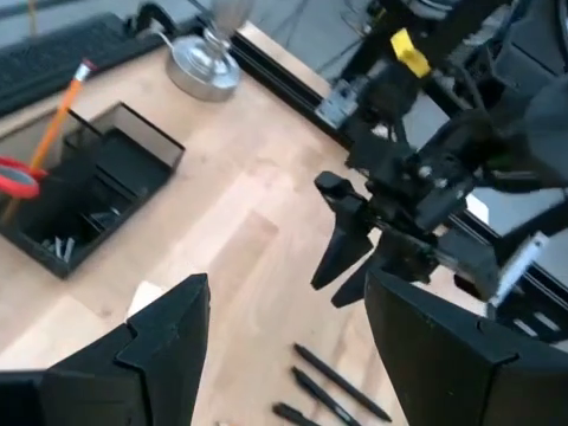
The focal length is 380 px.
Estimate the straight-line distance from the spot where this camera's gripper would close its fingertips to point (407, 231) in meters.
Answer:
0.23

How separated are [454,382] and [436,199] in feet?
0.86

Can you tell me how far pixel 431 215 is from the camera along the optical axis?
12.28 inches

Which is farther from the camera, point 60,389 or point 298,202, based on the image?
point 298,202

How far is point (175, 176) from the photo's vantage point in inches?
19.89

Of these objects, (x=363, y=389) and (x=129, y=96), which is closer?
(x=363, y=389)

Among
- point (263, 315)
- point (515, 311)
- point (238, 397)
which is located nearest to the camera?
point (238, 397)

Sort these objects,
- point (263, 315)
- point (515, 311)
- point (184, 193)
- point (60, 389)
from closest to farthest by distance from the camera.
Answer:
point (60, 389), point (263, 315), point (184, 193), point (515, 311)

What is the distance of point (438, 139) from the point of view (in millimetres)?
345

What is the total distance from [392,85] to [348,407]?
1.641ft

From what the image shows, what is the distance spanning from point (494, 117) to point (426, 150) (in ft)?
0.19

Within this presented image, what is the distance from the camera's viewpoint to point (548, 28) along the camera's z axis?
0.36 meters

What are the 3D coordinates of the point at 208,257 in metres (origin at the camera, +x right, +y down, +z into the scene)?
(-0.092, 0.054, 0.460)

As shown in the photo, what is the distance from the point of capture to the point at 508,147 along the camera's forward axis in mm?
278

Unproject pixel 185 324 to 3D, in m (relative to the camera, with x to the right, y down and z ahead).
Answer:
(-0.021, 0.023, 0.078)

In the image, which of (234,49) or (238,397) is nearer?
(238,397)

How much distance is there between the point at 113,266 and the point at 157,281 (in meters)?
0.05

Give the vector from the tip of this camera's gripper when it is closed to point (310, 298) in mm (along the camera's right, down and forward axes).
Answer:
(33, 92, 394)

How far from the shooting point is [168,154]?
1.586 feet

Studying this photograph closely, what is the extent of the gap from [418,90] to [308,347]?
0.46 meters

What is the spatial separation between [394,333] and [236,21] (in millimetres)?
584

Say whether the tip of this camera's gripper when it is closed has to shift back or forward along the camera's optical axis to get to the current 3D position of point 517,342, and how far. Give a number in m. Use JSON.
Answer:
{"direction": "back", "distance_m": 0.042}

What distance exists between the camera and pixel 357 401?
1.481 feet

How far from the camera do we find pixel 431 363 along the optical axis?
0.08 meters

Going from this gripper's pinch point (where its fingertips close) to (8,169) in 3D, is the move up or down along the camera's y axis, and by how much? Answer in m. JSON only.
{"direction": "up", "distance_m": 0.053}

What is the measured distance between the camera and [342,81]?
34.59 inches

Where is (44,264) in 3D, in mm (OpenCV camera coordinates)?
(-233, 50, 351)
